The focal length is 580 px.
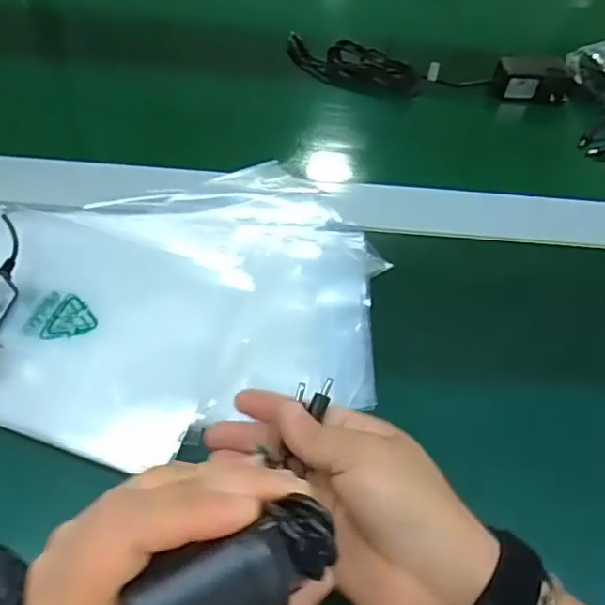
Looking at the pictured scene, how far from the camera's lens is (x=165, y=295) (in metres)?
0.38

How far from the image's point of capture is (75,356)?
0.35 meters

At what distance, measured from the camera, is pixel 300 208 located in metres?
0.45

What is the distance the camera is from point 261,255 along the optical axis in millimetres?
400

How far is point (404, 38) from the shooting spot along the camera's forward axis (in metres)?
1.30

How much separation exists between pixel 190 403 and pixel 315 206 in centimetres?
18.9

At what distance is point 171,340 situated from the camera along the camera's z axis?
14.37 inches

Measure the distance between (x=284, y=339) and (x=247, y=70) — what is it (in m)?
0.78

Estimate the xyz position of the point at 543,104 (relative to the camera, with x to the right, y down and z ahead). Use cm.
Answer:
(24.5, -20.1, 58.8)

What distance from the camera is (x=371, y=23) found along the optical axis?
128.2 centimetres

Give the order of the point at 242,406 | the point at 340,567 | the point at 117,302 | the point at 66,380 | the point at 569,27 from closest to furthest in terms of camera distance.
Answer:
the point at 340,567 < the point at 242,406 < the point at 66,380 < the point at 117,302 < the point at 569,27

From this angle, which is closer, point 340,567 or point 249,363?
point 340,567

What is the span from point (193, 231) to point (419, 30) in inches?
43.34

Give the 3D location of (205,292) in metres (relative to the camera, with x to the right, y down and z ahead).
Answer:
(-0.065, -0.007, 0.385)

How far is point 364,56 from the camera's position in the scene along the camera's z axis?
1.941 ft

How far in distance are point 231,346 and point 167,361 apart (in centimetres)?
4.1

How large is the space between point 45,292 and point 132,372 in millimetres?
85

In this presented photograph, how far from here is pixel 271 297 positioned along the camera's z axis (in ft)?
1.27

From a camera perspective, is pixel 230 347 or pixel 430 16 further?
pixel 430 16

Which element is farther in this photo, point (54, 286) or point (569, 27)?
point (569, 27)

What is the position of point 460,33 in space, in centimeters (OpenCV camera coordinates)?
(35.7, -60.6, 130.1)

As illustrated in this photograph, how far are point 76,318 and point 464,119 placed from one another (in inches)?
17.81

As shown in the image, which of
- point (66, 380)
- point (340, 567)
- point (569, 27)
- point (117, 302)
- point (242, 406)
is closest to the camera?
point (340, 567)
